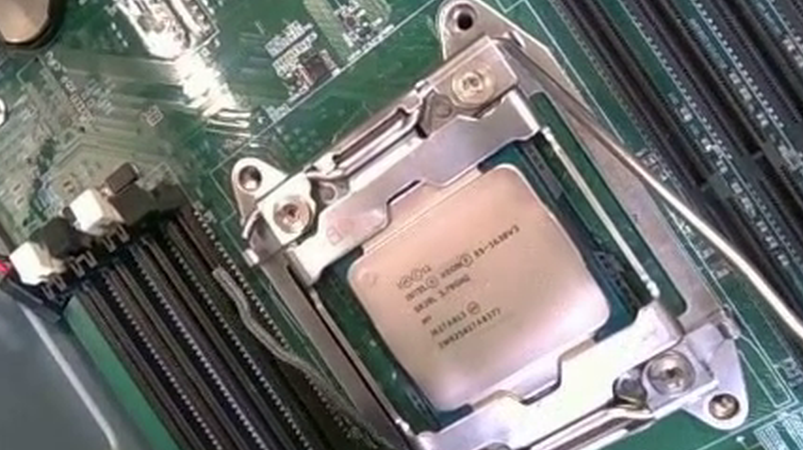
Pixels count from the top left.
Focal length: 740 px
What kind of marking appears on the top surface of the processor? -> It bears several lines of dark printed text, including the words Intel and Xeon.
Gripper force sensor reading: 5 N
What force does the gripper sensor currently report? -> 5 N
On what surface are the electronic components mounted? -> A green circuit board
How wide does the hand have to open to take the small silver-topped square cpu near (479, 285)? Tell me briefly. -> Looks like 1.7 inches.
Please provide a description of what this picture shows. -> The picture shows a close-up of a green circuit board with a metal-topped Intel Xeon processor held in a metal socket frame, with rows of dark memory slots on either side.
